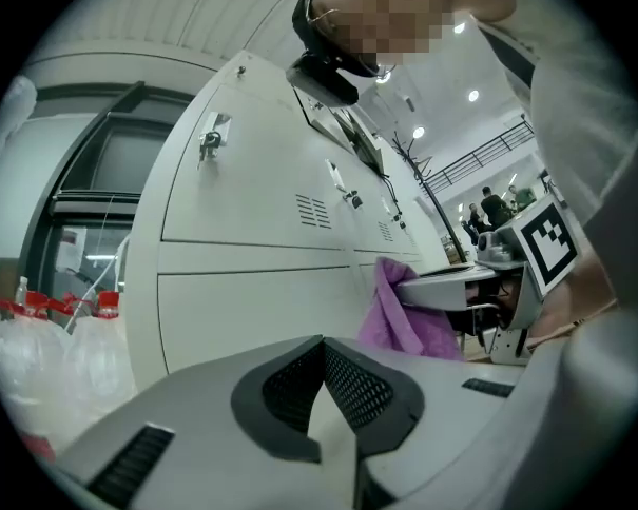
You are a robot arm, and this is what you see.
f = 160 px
<question>Work out which of the surface at [336, 124] and the surface at [236, 117] is closer to the camera.
[1] the surface at [236, 117]
[2] the surface at [336, 124]</question>
<answer>[1] the surface at [236, 117]</answer>
<question>I want to know how far the surface at [296, 319] is from the camera.
[1] 7.0 inches
[2] 13.8 inches</question>
<answer>[1] 7.0 inches</answer>
<question>Roughly how far is the surface at [296, 319] from the surface at [283, 260] in the actual scene?
[1] 1.8 inches
[2] 2.9 inches</question>
<answer>[2] 2.9 inches</answer>
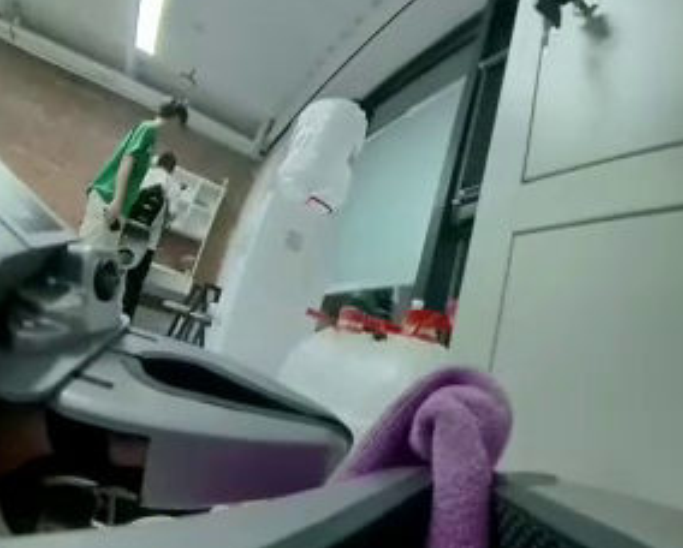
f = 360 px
<question>Work out which of the surface at [381, 176] and the surface at [479, 133] is closer to the camera.
[1] the surface at [381, 176]
[2] the surface at [479, 133]</question>
<answer>[2] the surface at [479, 133]</answer>
<question>I want to know how far the surface at [631, 143] is from the camera.
[1] 1.3 inches
[2] 2.5 inches
[3] 4.8 inches</question>
<answer>[3] 4.8 inches</answer>
<question>Roughly how far is the surface at [381, 176] from the surface at [479, 133] in the actual scene?
[1] 16.6 inches
[2] 69.5 inches
[3] 34.0 inches
[4] 142.2 inches</question>
<answer>[3] 34.0 inches</answer>
